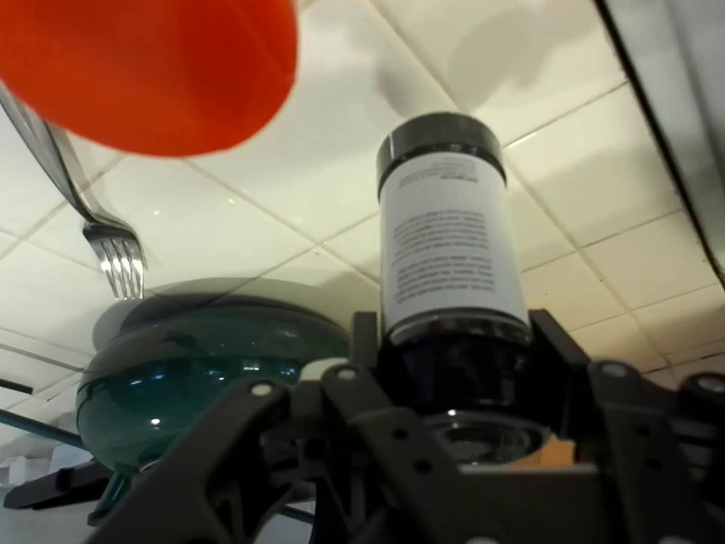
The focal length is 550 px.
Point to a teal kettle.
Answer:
(210,386)

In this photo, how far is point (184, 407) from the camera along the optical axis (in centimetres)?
32.2

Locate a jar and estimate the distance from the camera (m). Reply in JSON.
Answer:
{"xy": [453, 242], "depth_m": 0.159}

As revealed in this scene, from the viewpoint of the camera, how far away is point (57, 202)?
0.273 meters

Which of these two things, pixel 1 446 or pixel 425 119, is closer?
pixel 425 119

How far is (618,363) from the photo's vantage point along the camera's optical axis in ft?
0.422

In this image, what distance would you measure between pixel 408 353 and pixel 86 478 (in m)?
0.520

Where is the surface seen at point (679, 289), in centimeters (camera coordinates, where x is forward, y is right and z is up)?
(39.0, 22.1, -1.2)

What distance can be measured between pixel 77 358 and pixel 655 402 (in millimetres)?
416

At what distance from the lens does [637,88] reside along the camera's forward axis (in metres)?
0.241

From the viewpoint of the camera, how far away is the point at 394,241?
0.171 m

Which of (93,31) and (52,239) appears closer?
(93,31)

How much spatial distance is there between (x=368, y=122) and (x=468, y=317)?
0.416 feet

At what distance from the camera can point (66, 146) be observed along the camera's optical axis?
0.794ft

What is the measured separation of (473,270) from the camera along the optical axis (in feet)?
0.503

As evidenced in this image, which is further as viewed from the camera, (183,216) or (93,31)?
(183,216)

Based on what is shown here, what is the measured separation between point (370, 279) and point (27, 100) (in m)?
0.279

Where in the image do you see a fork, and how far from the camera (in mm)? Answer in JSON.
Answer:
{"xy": [117, 254], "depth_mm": 297}

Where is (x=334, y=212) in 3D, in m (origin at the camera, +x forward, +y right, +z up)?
(0.294, -0.015, 0.031)

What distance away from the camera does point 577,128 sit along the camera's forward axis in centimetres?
25.2
